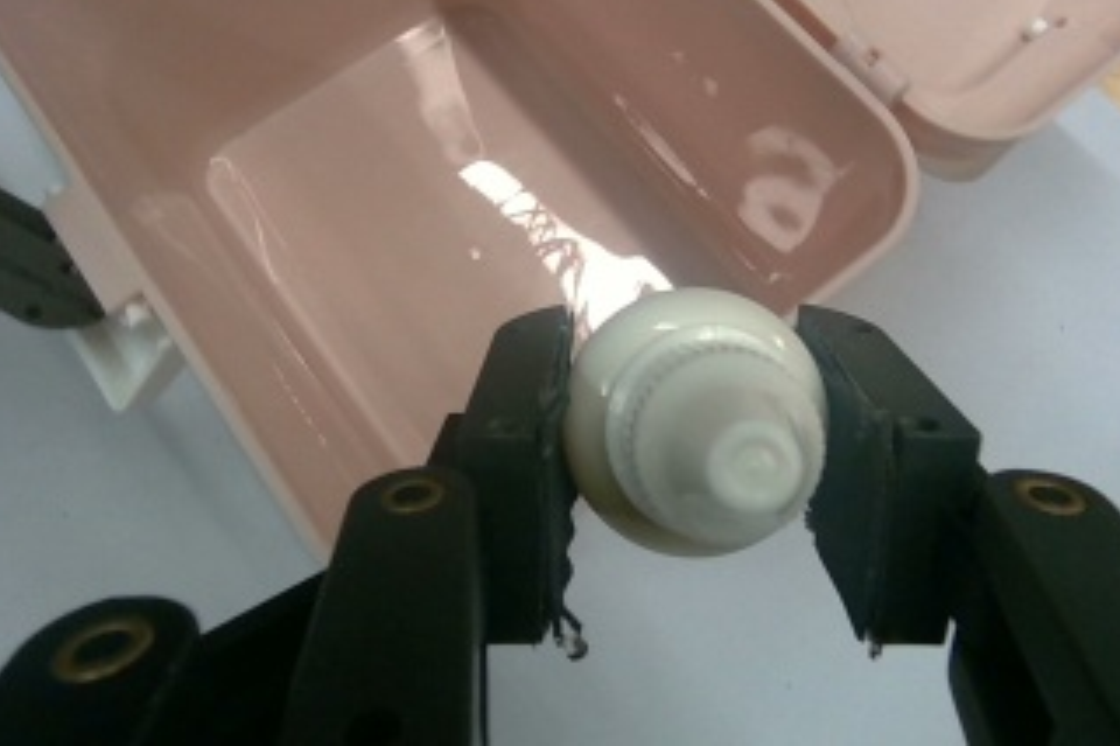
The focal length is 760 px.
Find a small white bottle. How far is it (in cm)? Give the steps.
Position in the image: (694, 422)
Opposite edges: (565, 422), (824, 422)
Apparent size = 824 − 565 = 259 px
Physical size ≈ 2.8 cm
Depth = focal length × physical size / apparent size = 760 × 2.8 / 259 = 8.2 cm
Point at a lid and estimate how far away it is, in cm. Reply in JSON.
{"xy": [978, 5], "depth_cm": 23.5}
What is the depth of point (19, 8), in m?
0.204
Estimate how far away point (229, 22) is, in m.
0.268
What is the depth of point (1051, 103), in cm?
20.2
